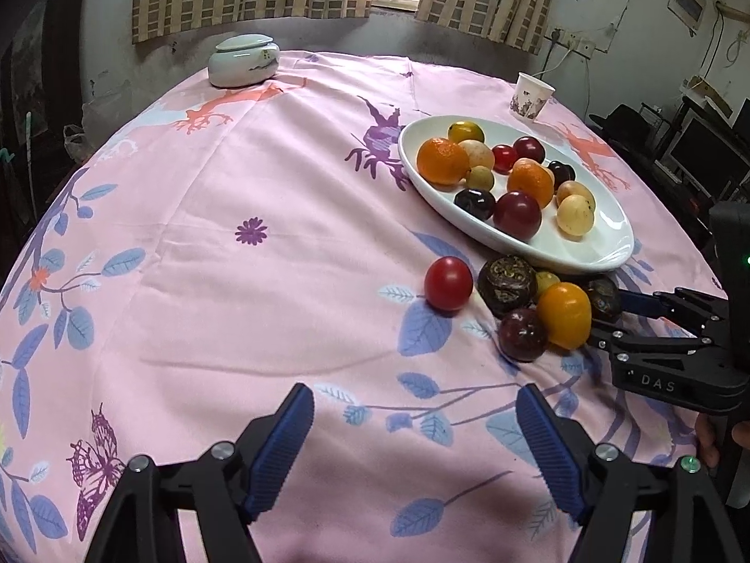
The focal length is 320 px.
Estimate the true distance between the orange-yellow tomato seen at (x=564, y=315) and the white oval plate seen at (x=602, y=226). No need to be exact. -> 7in
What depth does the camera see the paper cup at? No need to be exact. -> 18in
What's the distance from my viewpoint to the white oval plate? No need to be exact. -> 12in
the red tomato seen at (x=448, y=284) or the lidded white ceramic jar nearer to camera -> The red tomato
